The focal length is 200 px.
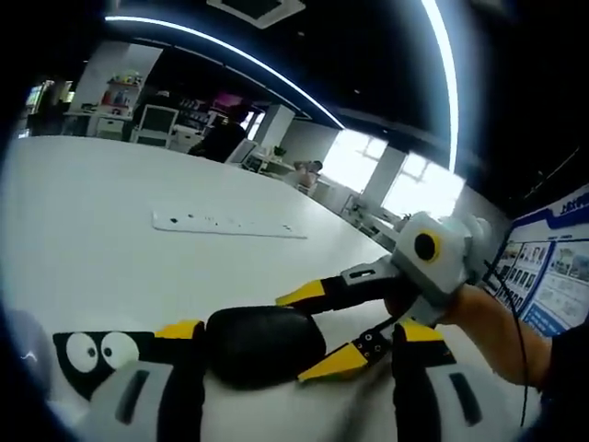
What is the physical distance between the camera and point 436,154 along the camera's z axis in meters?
3.427

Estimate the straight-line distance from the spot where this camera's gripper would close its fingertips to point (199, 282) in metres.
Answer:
0.101

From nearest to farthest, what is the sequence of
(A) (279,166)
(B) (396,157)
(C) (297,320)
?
(C) (297,320)
(A) (279,166)
(B) (396,157)

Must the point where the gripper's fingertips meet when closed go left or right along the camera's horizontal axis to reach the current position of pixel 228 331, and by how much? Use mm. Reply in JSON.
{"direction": "left", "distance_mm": 41}

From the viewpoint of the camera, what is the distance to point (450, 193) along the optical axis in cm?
342.2

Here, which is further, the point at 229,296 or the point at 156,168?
the point at 156,168

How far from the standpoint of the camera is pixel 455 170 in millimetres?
3247

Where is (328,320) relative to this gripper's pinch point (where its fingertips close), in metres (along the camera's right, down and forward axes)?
(0.036, 0.049, 0.077)

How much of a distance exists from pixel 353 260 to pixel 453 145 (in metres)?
3.470

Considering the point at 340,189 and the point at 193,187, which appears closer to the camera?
the point at 193,187

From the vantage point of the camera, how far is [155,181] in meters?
0.299

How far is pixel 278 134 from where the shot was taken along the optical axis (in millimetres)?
5654

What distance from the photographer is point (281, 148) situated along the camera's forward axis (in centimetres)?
402.2

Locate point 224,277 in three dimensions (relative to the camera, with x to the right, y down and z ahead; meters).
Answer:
(-0.078, 0.047, 0.189)

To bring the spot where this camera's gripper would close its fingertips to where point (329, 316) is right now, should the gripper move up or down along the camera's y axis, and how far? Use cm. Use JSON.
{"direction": "down", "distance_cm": 4.7}

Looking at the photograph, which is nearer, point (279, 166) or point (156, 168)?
point (156, 168)

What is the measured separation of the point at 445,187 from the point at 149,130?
549.9cm

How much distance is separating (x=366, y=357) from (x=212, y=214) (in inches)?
11.80

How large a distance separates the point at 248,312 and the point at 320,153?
19.404 ft

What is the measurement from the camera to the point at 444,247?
11.6 cm

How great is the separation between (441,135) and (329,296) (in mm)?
4256

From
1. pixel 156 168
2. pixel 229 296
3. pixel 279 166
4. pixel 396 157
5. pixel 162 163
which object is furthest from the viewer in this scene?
pixel 396 157

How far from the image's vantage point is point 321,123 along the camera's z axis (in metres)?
5.448

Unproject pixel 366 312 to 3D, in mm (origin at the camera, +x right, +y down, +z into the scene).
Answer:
(97, 114, 249)

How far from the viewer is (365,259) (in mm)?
472

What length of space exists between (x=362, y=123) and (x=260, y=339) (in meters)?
5.464

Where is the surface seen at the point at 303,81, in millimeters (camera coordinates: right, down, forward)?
(98, -3342, 3337)
